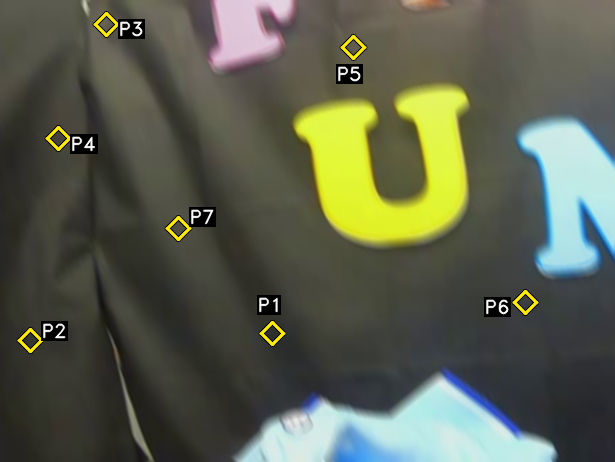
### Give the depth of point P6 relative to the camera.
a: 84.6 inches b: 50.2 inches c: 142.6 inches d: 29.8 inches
d

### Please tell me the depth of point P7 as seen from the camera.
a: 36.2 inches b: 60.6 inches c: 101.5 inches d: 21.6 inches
a

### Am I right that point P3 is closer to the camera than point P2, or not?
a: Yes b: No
b

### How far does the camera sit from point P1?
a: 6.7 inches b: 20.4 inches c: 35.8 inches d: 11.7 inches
c

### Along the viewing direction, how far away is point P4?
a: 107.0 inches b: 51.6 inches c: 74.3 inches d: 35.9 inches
d

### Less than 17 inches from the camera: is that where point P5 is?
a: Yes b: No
b

